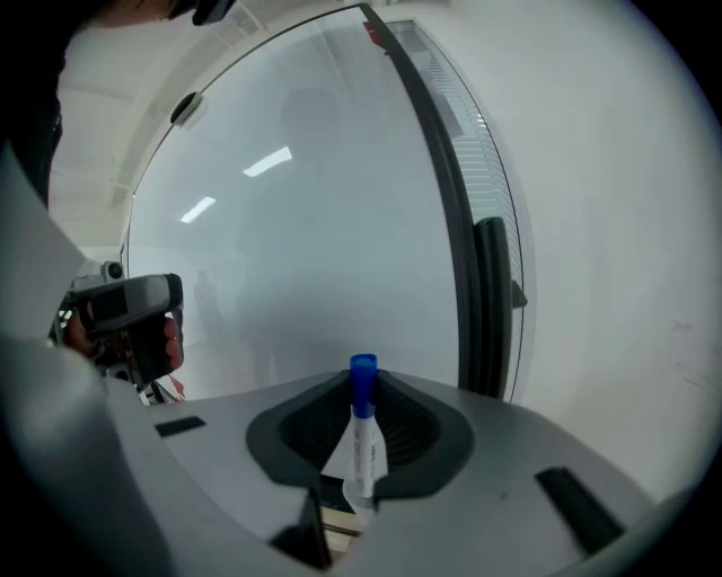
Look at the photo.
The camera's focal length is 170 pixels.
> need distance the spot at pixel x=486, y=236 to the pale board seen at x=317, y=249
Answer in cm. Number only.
13.6
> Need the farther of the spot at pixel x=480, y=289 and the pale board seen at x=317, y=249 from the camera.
pale board seen at x=317, y=249
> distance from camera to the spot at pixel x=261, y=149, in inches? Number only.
6.0
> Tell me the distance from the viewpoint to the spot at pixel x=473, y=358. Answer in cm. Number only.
12.4
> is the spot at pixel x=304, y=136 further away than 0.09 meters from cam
Yes.
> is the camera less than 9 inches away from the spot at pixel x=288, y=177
Yes.
